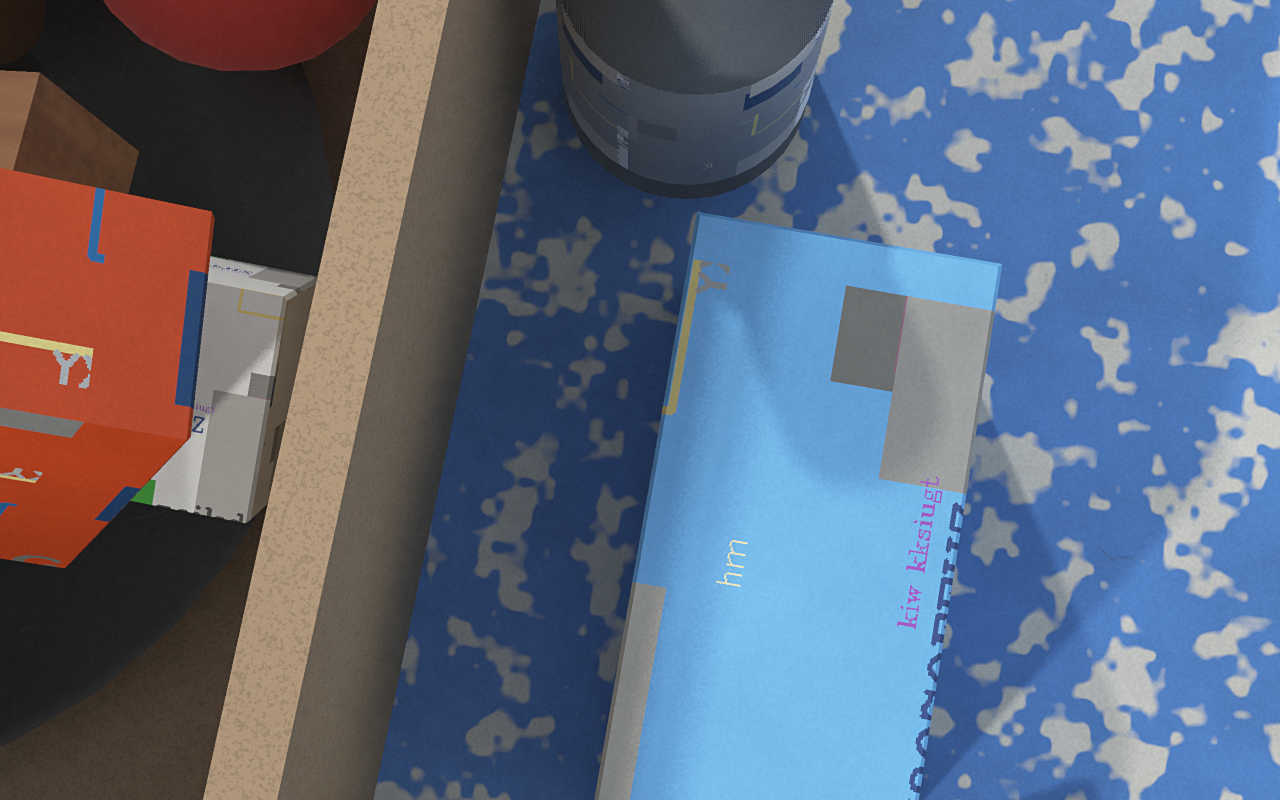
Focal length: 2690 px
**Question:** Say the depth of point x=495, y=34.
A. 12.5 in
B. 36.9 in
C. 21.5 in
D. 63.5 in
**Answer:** C

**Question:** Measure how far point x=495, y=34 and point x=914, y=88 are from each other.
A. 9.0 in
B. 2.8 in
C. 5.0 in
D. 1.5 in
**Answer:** C

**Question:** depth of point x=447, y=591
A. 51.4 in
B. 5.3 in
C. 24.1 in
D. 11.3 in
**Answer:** C

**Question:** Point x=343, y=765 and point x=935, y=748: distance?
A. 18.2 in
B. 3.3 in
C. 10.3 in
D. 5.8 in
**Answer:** D

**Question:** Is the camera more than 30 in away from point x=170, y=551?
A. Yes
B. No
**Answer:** B

